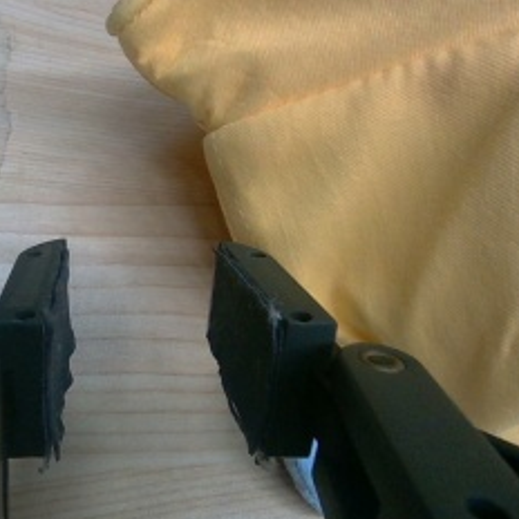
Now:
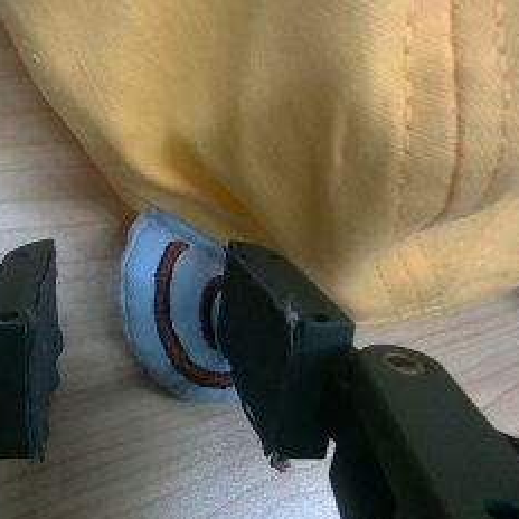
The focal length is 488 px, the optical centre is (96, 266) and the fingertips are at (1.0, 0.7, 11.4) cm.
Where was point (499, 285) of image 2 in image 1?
out of view
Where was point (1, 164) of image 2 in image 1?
[162, 279]
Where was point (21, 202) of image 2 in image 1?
[177, 315]
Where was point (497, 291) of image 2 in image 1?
out of view
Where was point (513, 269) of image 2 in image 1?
out of view
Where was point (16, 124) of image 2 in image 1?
[176, 245]
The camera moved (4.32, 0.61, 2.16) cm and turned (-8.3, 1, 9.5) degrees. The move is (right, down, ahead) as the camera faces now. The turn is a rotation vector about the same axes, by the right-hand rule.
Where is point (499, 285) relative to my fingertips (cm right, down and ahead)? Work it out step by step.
Match in image 1: out of view, so can't triangulate
Estimated depth ≈ 12.2 cm
Right of the camera = (x − centre x) × depth / focal length = (499 − 96) × 12.2 / 488 = 10.1 cm
Down from the camera = (y − centre y) × depth / focal length = (285 − 266) × 12.2 / 488 = 0.5 cm
From the fingertips = (right, down, depth) − fingertips = (10.1, 0.5, 12.2) − (1.0, 0.7, 11.4) = (9.1, -0.2, 0.8) cm
Between the fingers? no
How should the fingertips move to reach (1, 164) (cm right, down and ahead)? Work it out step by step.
Match in image 1: (162, 279)
Lens distortion: small
Corrected for the turn = (162, 279) rotated by (8.3, -1, -9.5) degrees = (149, 198)
Parallax in x = 149 − 1 = 148 px
Pixels from centre = 149 − 96 = 53 px
Depth = (focal length × move right − pixels from centre × move ahead) / parallax = (488 × 4.32 − 53 × 2.16) / 148 = (2108.16 − 114.48) / 148 = 1993.68 / 148 = 13.5 cm
Right of the camera = (x − centre x) × depth / focal length = (1 − 96) × 13.5 / 488 = -2.6 cm
Down from the camera = (y − centre y) × depth / focal length = (164 − 266) × 13.5 / 488 = -2.8 cm
From the fingertips = (right, down, depth) − fingertips = (-2.6, -2.8, 13.5) − (1.0, 0.7, 11.4) = (-3.6, -3.5, 2.1) cm
Between the fingers? no
